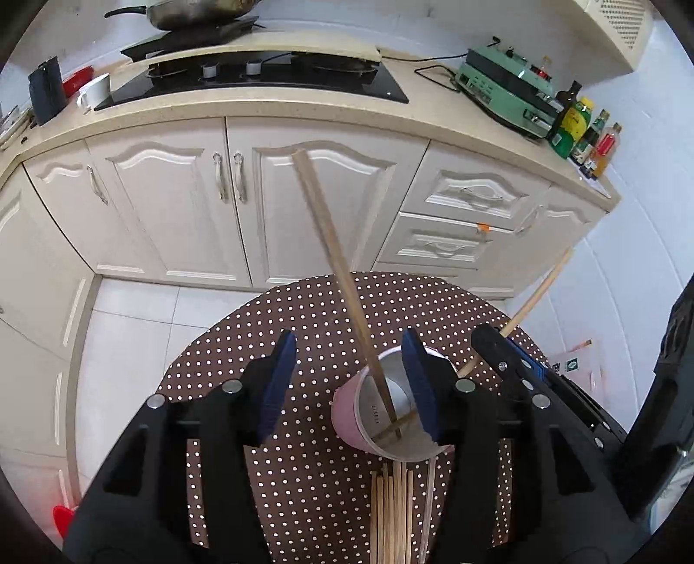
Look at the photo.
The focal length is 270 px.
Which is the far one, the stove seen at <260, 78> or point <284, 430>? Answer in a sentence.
In terms of distance to the camera, between the stove seen at <260, 78> and point <284, 430> the larger belongs to the stove seen at <260, 78>.
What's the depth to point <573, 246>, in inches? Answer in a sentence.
Seen from the camera, point <573, 246> lies at a depth of 31.0 inches.
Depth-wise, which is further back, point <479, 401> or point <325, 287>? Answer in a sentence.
For point <479, 401> versus point <325, 287>, the deeper object is point <325, 287>.
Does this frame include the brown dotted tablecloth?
yes
